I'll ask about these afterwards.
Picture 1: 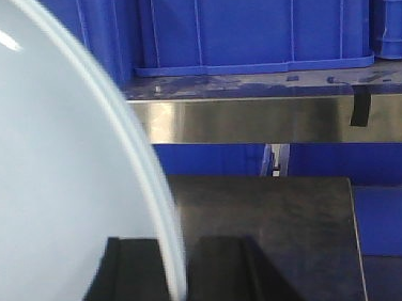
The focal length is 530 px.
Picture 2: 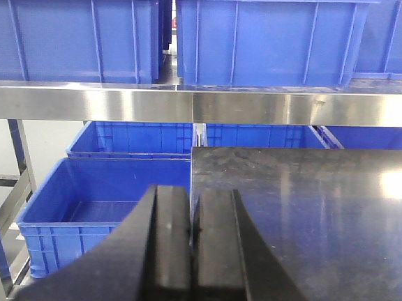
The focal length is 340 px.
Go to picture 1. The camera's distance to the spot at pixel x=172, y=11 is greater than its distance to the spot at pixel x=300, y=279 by 0.287 m.
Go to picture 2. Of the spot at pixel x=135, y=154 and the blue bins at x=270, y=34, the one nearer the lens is the blue bins at x=270, y=34.
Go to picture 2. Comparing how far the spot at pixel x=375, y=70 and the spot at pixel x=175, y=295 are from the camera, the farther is the spot at pixel x=375, y=70.
